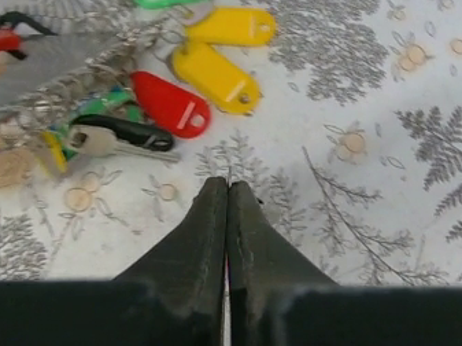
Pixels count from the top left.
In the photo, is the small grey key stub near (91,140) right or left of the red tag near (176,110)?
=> left
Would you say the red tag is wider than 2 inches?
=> no
